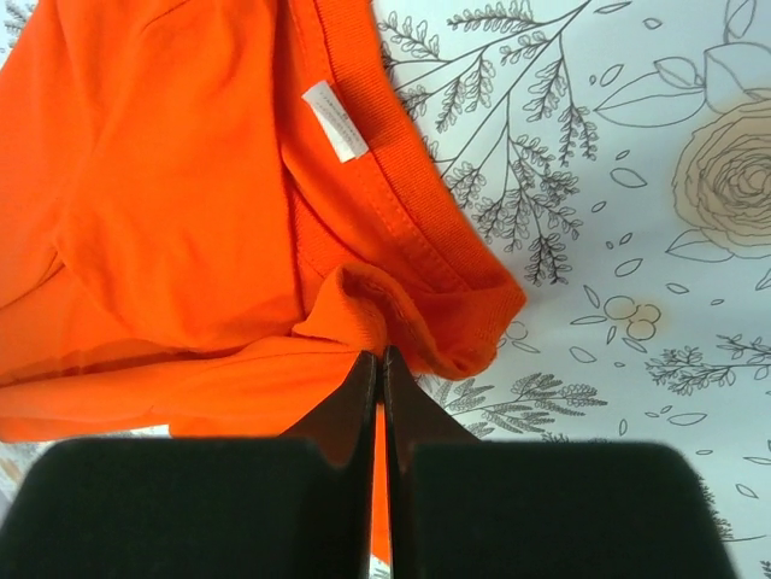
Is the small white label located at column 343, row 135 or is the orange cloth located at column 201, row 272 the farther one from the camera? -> That's the orange cloth.
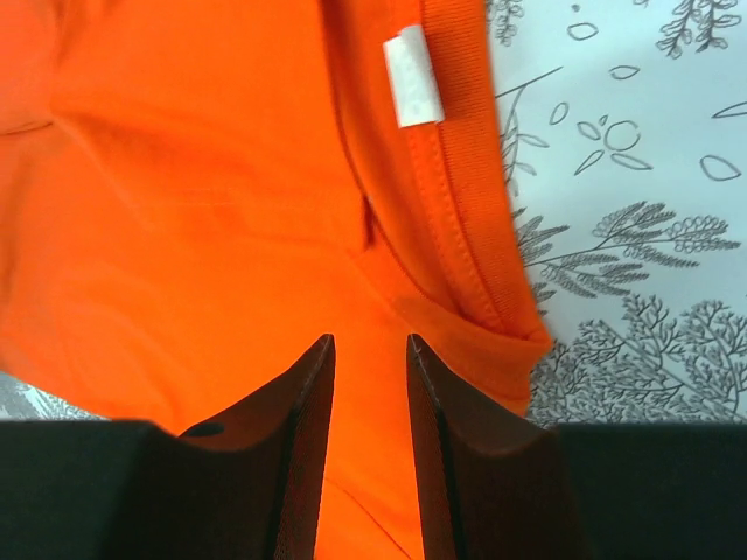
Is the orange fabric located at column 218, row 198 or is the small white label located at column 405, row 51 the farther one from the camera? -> That's the orange fabric.
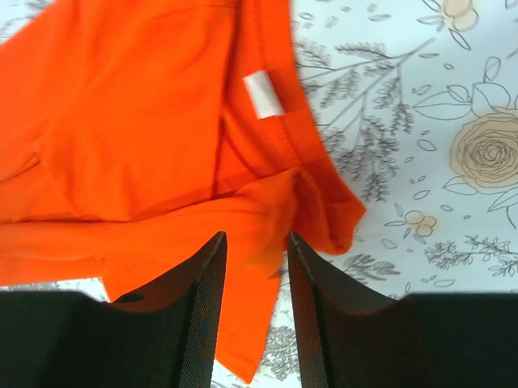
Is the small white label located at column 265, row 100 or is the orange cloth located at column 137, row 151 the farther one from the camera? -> That's the orange cloth.
